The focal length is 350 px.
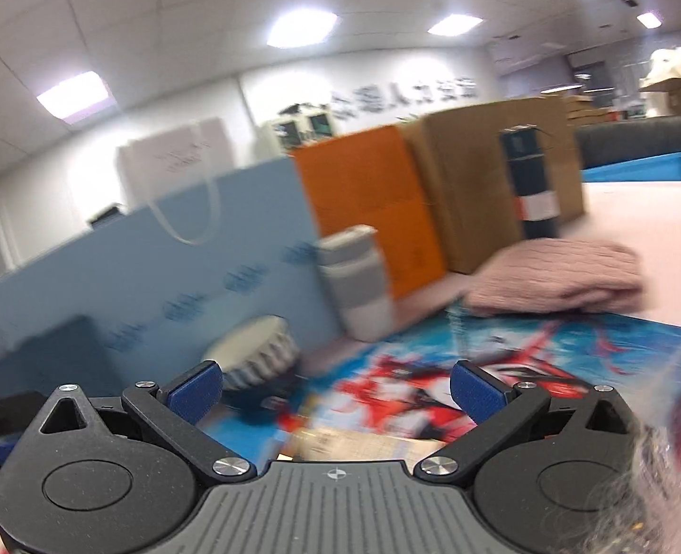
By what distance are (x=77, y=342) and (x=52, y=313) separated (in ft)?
0.174

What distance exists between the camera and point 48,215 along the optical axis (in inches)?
111.45

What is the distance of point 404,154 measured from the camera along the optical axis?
1.845 feet

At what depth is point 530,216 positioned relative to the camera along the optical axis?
483mm

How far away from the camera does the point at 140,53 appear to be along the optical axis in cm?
219.7

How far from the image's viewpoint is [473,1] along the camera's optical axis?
9.682 ft

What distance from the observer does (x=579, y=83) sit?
4754 mm

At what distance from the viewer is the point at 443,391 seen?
319mm

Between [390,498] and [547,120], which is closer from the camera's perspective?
[390,498]

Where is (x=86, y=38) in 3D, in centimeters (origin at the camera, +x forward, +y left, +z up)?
(156.1, 177.6, 168.6)

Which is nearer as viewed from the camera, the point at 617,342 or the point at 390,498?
the point at 390,498

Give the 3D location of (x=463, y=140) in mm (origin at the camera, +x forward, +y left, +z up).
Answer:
(528, -203, 223)

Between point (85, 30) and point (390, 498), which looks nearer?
point (390, 498)

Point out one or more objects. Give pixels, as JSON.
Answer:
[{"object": "desk", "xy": [655, 249]}]

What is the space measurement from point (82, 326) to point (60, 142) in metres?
4.076

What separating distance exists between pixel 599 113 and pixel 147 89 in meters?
5.124

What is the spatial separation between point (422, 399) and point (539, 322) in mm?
169

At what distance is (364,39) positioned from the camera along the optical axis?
3.720m
